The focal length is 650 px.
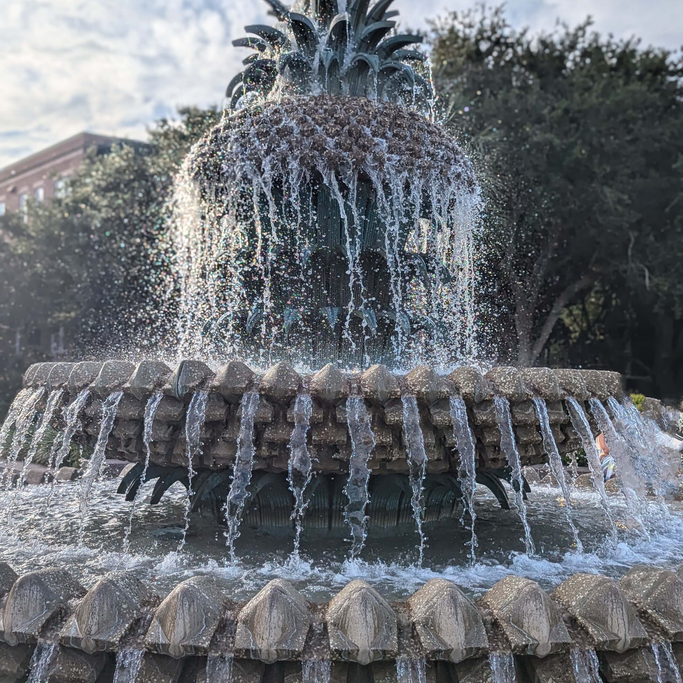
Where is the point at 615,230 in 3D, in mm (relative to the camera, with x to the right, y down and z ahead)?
(9118, -3703, 21703)

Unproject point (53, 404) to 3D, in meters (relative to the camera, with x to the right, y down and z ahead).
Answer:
(-1.76, 0.39, 3.98)

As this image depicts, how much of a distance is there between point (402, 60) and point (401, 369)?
3.07m

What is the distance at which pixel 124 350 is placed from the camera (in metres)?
12.2

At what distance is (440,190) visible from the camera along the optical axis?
5.21m

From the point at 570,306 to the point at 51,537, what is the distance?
26.2 metres

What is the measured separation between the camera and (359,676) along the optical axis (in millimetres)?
2646

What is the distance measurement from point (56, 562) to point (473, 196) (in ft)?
13.8

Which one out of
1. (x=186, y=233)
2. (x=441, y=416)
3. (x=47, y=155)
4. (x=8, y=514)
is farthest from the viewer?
(x=47, y=155)

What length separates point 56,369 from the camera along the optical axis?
13.3 ft

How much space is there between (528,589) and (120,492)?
311cm

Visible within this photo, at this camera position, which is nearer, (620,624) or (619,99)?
(620,624)

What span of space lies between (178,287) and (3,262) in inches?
481

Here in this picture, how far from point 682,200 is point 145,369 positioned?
71.3ft

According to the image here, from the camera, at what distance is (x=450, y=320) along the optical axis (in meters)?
8.52

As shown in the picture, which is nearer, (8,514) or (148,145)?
(8,514)

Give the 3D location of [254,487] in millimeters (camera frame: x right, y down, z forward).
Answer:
(-535, 897, 3990)

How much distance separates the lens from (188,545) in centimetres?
415

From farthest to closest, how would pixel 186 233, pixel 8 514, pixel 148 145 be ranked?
pixel 148 145 > pixel 186 233 > pixel 8 514

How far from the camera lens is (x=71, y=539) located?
171 inches

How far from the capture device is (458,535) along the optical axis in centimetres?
454

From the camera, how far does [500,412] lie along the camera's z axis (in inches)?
142

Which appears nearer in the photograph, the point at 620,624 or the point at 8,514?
the point at 620,624
